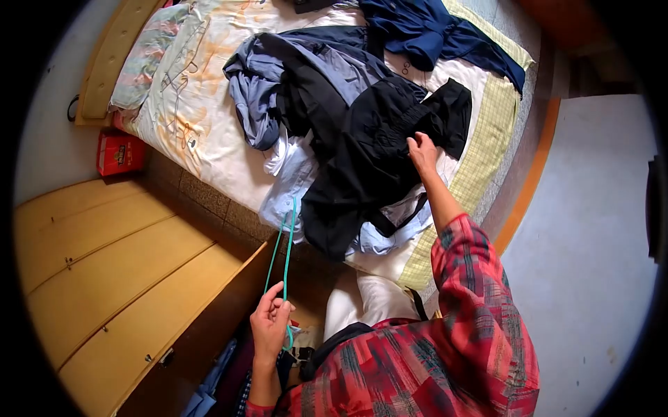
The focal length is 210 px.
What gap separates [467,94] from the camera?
54.0 centimetres

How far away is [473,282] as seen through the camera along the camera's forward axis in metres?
0.24

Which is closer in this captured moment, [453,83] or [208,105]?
[453,83]

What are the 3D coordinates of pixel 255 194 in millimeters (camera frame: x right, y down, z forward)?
(-292, -58, 702)

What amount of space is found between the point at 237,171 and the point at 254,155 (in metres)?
0.09

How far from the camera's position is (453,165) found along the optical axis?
614 mm

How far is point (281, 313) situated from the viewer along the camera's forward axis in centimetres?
32.2

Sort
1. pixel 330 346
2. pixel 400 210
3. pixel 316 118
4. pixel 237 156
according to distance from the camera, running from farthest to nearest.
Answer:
pixel 237 156, pixel 400 210, pixel 316 118, pixel 330 346

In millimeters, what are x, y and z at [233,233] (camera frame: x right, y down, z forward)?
(-696, 147, 1279)

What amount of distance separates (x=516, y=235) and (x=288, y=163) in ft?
4.26

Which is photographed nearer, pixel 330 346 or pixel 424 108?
pixel 330 346

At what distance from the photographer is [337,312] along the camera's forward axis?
2.442 ft

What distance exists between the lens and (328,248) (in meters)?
0.66

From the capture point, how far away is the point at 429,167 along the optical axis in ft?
1.45

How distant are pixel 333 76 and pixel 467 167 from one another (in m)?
0.51

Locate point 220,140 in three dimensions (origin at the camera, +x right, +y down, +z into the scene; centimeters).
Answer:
(-43.0, -25.7, 65.5)

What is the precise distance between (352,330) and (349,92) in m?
0.63

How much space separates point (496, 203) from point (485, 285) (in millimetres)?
1220

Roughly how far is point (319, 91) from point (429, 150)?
1.046 feet

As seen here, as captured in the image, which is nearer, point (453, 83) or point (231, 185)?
point (453, 83)

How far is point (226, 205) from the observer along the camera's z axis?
124.3 cm

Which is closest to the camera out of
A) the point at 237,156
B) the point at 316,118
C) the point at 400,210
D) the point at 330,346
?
the point at 330,346

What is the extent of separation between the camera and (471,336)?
16.0 centimetres
